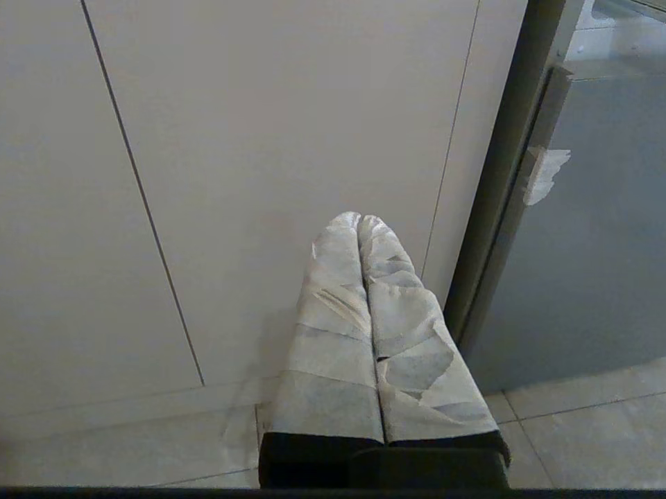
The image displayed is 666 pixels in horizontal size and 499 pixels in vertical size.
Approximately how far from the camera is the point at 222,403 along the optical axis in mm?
1155

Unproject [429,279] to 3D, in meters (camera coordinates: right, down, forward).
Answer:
(0.207, 0.064, 0.981)

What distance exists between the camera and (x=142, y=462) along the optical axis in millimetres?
1047

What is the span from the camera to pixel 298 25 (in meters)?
0.587

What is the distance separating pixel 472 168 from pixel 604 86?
0.759 feet

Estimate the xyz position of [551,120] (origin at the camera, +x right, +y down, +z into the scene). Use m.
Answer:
(0.321, -0.190, 0.671)

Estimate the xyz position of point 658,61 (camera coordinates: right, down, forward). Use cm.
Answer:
(47.4, -27.5, 67.0)

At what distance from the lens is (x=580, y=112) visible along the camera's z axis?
659mm

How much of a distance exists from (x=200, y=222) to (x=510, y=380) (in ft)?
2.866

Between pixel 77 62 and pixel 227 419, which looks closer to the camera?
pixel 77 62

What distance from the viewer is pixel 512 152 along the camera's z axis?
0.757 metres

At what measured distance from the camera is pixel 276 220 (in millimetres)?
793

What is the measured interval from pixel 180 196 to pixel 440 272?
56.5 centimetres

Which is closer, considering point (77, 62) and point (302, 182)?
point (77, 62)

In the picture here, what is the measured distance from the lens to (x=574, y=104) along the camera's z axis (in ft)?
2.127

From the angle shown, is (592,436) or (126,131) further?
(592,436)

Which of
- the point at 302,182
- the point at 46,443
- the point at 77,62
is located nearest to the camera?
the point at 77,62

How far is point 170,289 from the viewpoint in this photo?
85.4cm

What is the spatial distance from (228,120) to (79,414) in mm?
865

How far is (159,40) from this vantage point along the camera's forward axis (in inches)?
22.24

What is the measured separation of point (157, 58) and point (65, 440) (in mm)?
993

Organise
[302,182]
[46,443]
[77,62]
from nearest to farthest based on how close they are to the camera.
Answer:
[77,62], [302,182], [46,443]

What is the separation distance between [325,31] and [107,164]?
0.370 m
